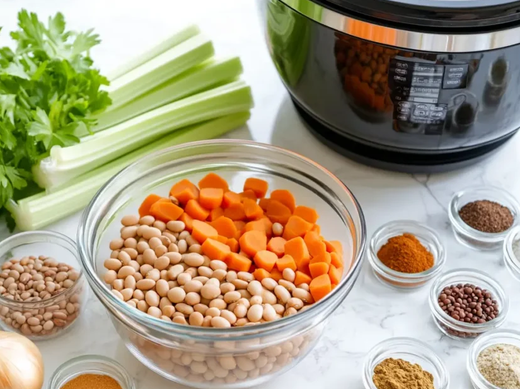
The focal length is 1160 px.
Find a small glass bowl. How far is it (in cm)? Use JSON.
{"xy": [40, 307], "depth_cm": 98.0}
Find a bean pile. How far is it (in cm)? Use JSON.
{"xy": [39, 291], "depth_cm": 100.4}
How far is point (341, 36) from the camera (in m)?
0.97
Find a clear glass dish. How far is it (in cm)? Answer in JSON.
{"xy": [221, 343], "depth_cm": 88.6}
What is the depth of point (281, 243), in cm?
98.6
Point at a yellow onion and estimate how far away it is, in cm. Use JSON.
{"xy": [1, 372], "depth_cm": 91.9}
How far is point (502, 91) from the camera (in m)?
0.99
